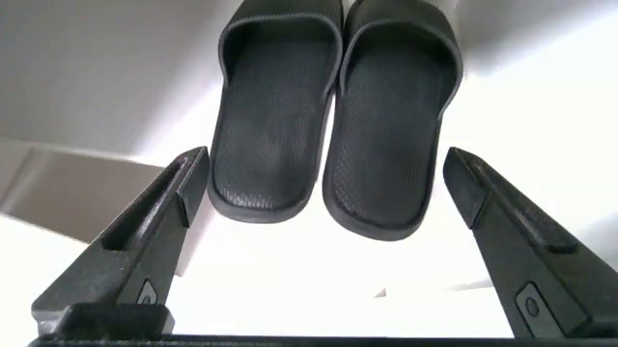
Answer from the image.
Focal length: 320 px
Between the spot at pixel (x=476, y=203) and the spot at pixel (x=64, y=116), the one that lies farther from the camera is the spot at pixel (x=64, y=116).
In the comparison between the spot at pixel (x=512, y=259) and the spot at pixel (x=244, y=296), the closer to the camera is the spot at pixel (x=512, y=259).
The spot at pixel (x=30, y=208) sits 0.179m from the camera.
The spot at pixel (x=93, y=105) sits 0.203m from the camera.
The scene depth at the spot at pixel (x=75, y=142) is 0.196m.
